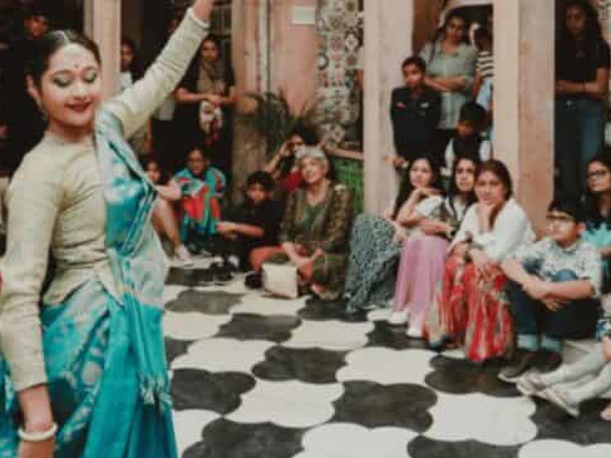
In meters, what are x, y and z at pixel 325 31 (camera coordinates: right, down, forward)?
(0.19, -1.84, 8.17)

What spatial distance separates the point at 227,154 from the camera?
8659mm

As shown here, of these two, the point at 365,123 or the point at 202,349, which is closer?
the point at 202,349

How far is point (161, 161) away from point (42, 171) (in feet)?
21.8

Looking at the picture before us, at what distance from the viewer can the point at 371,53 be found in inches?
273

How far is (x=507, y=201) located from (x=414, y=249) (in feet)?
2.54

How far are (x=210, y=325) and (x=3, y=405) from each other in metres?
3.71

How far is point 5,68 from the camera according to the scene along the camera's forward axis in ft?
30.0

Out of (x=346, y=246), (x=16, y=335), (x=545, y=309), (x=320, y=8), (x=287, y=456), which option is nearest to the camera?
(x=16, y=335)

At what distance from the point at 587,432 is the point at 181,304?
10.6ft

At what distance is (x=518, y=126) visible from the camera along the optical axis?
18.2 feet

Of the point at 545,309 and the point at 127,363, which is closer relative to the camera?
the point at 127,363

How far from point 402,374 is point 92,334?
2972 mm

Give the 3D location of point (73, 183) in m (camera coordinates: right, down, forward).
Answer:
(-0.50, -0.10, 1.99)

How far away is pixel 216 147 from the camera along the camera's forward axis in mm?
8530

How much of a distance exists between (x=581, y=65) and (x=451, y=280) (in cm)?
176

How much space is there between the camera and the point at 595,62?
5.63 m

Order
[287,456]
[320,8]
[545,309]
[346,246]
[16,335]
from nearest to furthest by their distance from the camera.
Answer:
[16,335], [287,456], [545,309], [346,246], [320,8]

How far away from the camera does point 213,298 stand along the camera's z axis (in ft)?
21.3

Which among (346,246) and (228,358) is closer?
(228,358)

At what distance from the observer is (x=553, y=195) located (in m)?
5.85

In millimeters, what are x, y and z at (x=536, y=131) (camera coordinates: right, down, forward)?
(1484, -628, 5570)

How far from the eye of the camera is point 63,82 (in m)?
2.02
